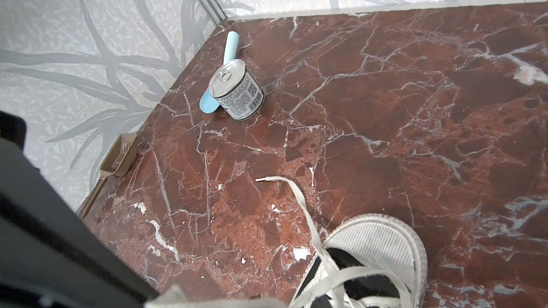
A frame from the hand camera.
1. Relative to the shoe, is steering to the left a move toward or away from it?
away from
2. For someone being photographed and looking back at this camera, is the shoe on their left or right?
left
